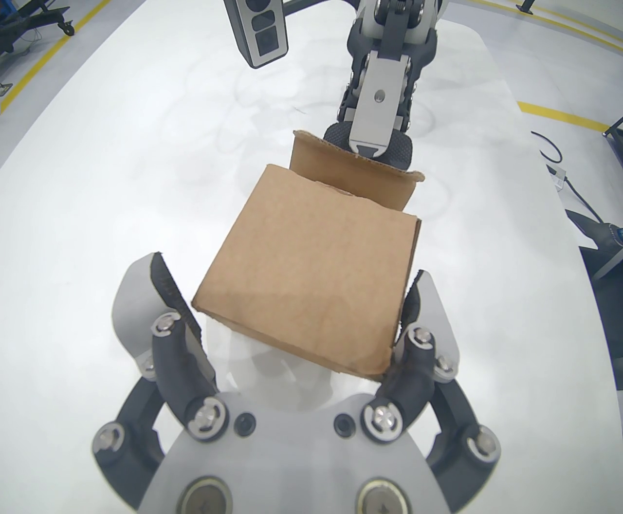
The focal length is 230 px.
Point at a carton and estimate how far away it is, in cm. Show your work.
Position in the image: (312, 263)
Opposite edges: (238, 216), (406, 283)
Size in pixels = √((406 − 238)² + (283 − 216)²) = 181 px
Physical size ≈ 8.4 cm
Depth = focal length × physical size ÷ size in pixels = 230 × 8.4 ÷ 181 = 10.7 cm
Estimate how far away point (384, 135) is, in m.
0.12
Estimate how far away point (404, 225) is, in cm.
11.8
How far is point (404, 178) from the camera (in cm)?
11.9
